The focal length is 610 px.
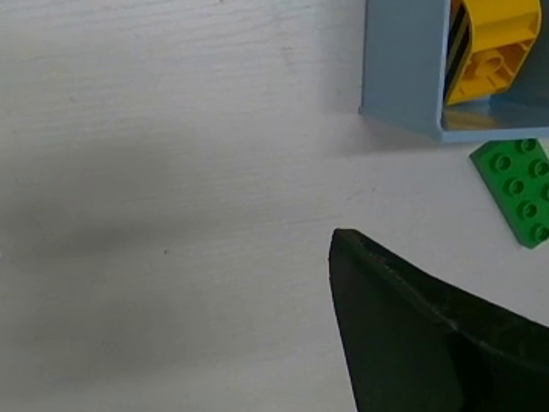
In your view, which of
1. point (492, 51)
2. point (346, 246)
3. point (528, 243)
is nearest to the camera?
point (346, 246)

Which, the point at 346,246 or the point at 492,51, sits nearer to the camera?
the point at 346,246

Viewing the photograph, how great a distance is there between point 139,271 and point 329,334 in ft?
0.365

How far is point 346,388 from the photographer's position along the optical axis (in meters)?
0.352

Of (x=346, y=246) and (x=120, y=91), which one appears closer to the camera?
(x=346, y=246)

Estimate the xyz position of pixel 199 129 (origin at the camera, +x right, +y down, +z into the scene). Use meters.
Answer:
(-0.036, -0.037, 0.288)

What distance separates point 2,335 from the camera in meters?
0.288

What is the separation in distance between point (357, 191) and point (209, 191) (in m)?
0.077

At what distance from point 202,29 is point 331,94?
7.2 centimetres

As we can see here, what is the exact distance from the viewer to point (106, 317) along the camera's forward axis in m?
0.301

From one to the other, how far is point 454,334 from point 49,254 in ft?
0.778

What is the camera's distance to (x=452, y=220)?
34.2 cm

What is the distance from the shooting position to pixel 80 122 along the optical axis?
0.889 feet

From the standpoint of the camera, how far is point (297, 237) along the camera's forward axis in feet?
1.045

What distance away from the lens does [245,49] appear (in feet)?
0.934

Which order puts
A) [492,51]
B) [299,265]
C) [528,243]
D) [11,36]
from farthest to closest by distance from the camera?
1. [528,243]
2. [299,265]
3. [492,51]
4. [11,36]

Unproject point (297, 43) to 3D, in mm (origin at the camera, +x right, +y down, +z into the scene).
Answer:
(11, -78, 291)

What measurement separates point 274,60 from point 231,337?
14.5cm

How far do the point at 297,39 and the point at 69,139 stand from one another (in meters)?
0.118

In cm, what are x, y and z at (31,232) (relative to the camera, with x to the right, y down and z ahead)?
(-11.7, 1.3, 27.8)

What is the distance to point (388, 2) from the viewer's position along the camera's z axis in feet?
0.899

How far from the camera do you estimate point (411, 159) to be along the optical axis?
0.325 meters
